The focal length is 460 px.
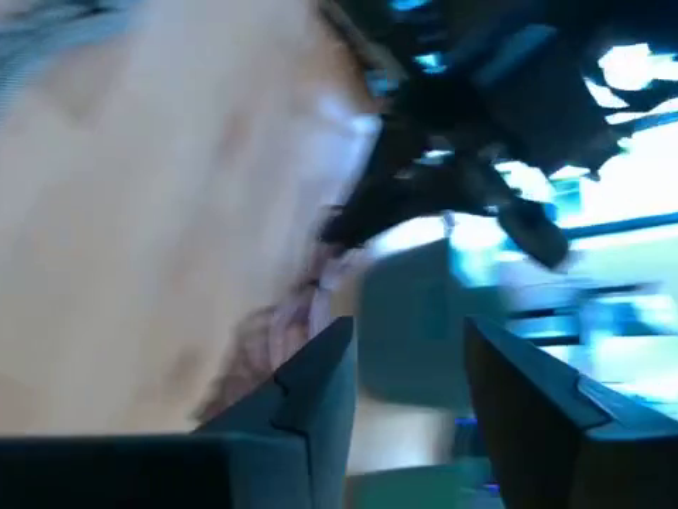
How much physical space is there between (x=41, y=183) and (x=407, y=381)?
320mm

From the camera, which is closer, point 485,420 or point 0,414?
point 485,420

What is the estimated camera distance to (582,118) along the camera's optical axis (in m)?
0.170

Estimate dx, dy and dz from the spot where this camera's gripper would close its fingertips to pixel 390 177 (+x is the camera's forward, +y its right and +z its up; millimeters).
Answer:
(116, 7, 56)

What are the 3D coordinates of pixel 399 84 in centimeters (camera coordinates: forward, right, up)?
(21.3, 2.8, 8.0)

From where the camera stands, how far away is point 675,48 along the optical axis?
0.171 meters

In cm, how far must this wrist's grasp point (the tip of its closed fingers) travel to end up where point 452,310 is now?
31.0

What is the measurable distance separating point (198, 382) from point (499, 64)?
0.812 feet

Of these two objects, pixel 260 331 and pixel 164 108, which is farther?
pixel 260 331

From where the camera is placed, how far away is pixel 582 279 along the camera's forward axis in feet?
11.041

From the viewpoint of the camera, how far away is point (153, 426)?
0.262m

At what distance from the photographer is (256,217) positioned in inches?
14.46

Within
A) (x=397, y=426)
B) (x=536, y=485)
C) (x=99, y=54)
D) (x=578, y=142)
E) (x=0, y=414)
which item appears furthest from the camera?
(x=397, y=426)

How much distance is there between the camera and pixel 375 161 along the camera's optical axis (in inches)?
8.95

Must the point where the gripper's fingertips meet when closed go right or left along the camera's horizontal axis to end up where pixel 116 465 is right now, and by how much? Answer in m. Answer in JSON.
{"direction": "left", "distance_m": 0.036}

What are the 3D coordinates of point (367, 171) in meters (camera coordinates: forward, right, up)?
(0.230, 0.015, 0.042)

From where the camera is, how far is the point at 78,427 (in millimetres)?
227

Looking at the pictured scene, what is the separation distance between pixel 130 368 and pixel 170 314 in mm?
39

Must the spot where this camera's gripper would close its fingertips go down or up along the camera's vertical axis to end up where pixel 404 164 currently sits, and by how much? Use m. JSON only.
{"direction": "up", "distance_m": 0.062}

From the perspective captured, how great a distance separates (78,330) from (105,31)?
0.168 m

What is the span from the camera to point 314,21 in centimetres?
49.8

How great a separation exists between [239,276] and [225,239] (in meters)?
0.029

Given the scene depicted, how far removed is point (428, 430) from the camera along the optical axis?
61.7cm

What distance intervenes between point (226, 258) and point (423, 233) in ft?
1.423

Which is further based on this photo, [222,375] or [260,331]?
[260,331]

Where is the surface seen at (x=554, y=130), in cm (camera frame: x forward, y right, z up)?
(17.5, 8.6, 4.9)

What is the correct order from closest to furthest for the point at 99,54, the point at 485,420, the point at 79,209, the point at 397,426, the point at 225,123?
1. the point at 485,420
2. the point at 79,209
3. the point at 99,54
4. the point at 225,123
5. the point at 397,426
